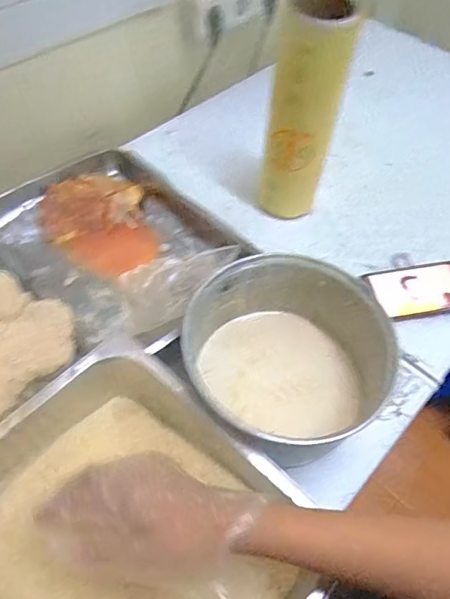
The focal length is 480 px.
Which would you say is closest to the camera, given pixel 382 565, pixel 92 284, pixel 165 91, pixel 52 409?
pixel 382 565

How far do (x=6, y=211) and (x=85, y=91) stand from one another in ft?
1.011

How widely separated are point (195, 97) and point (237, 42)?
135 millimetres

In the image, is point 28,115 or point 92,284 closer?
point 92,284

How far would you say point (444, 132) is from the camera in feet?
3.101

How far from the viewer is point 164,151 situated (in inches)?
34.83

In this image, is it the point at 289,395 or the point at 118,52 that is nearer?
the point at 289,395

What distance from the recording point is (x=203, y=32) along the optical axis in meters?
0.937

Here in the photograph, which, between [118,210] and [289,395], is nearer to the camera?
[289,395]

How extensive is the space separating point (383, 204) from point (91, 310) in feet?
1.705

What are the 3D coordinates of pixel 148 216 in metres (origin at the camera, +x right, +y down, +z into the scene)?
(-0.125, -0.135, 0.784)

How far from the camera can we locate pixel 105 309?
0.649 meters

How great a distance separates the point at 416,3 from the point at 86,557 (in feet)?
4.977

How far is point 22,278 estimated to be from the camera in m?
0.632

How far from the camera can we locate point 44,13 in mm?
788

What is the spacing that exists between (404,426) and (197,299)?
310 mm

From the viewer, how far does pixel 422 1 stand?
1.301m

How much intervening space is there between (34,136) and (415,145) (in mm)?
716

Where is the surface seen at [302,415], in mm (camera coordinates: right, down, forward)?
(95, 141, 584)

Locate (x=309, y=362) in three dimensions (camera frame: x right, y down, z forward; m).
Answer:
(0.108, 0.081, 0.617)

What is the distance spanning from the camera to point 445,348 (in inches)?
26.41

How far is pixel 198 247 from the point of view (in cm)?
74.2

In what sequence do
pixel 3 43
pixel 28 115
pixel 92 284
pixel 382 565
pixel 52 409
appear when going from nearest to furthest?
1. pixel 382 565
2. pixel 52 409
3. pixel 92 284
4. pixel 3 43
5. pixel 28 115
